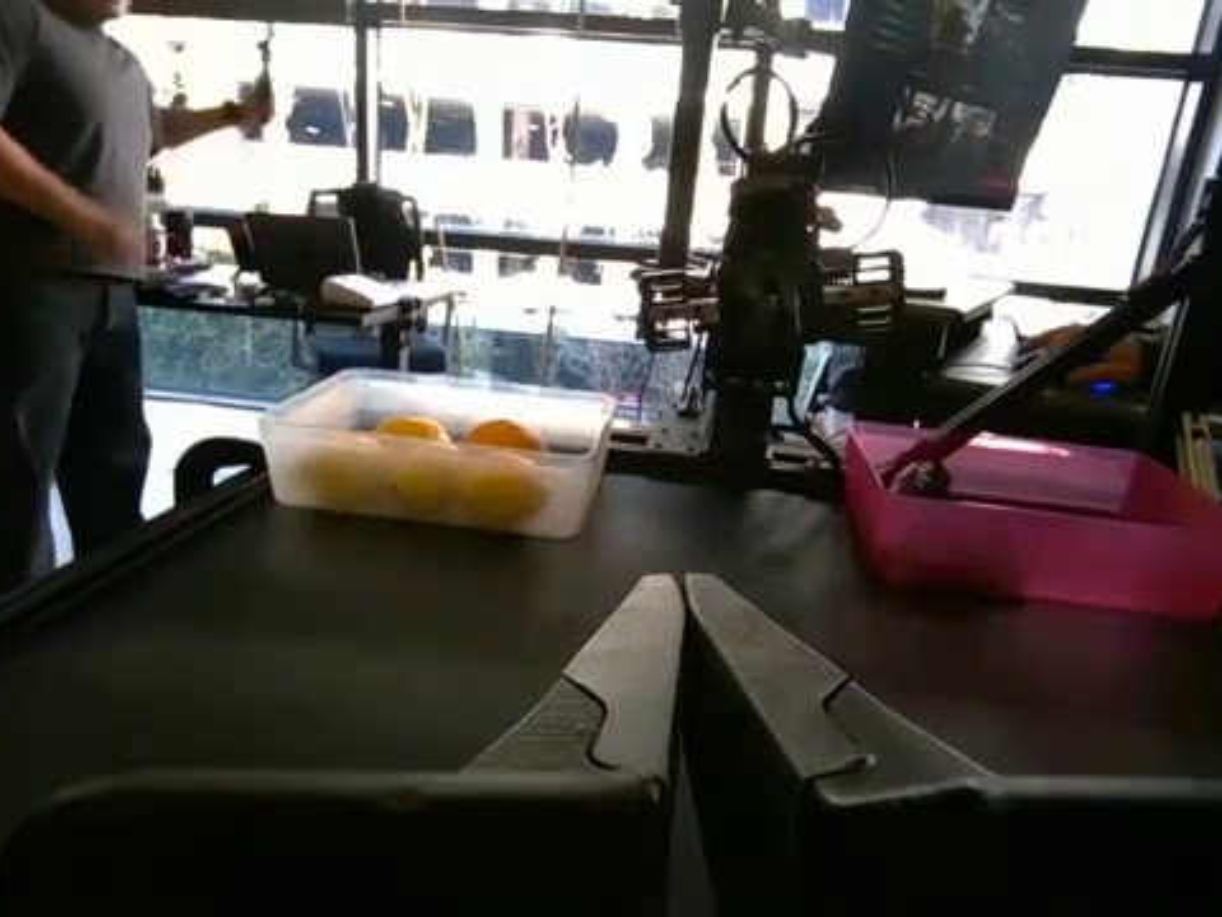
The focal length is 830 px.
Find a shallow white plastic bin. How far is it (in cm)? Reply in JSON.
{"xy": [342, 469], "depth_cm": 61.2}
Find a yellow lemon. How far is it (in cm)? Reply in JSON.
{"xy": [502, 487], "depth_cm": 60.2}
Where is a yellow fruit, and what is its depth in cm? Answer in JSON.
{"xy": [423, 429], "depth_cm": 66.1}
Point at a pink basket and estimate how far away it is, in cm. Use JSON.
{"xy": [1067, 523], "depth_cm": 54.0}
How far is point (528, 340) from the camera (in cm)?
332.4
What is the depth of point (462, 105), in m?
3.281
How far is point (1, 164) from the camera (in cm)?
125.1
